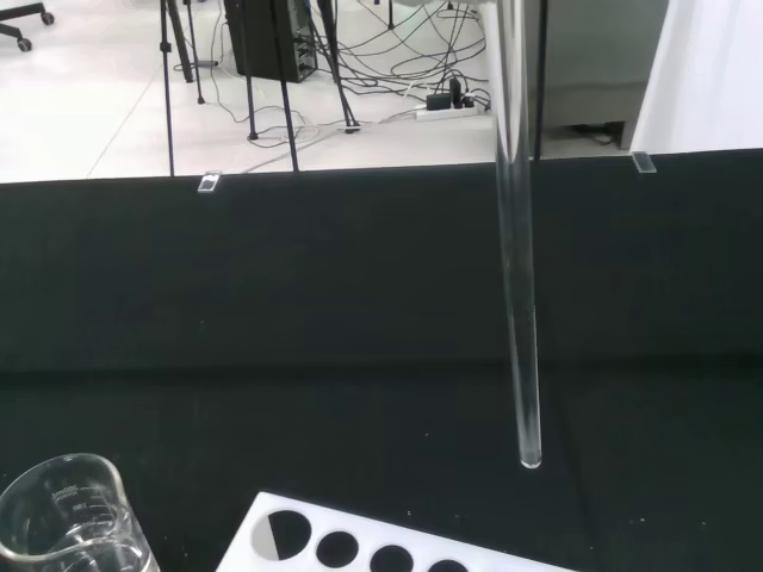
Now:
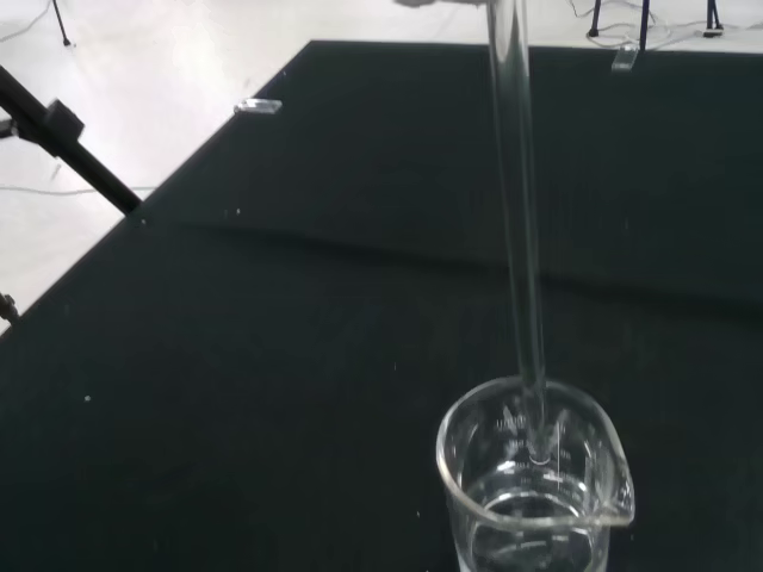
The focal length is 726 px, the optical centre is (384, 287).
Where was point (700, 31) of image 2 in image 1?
[342, 129]
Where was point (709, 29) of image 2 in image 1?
[349, 126]
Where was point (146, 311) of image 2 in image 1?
out of view
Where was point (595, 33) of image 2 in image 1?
[255, 137]
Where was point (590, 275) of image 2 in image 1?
[171, 367]
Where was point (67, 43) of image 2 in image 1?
out of view
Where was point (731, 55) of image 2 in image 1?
[287, 175]
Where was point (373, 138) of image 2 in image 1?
out of view
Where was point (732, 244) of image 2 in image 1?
[275, 324]
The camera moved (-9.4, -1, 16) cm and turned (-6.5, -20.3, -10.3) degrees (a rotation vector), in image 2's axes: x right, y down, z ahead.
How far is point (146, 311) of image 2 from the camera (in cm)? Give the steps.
Same point in image 1: out of view, so can't triangulate
Depth by eye ≈ 51.6 cm
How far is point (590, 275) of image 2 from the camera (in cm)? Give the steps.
Same point in image 1: (171, 367)
Lens distortion: small
Without the rotation = (171, 367) rotated by (6.5, 20.3, 10.3) degrees = (430, 267)
Disparity in x = 430 - 590 = -160 px
Pixels from centre = 430 - 384 = 46 px
Depth = (focal length × move right - pixels from centre × move ahead) / disparity = (726 × (-9.4) - 46 × 16) / (-160) = (-6824.4 - 736) / (-160) = -7560.4 / (-160) = 47.3 cm
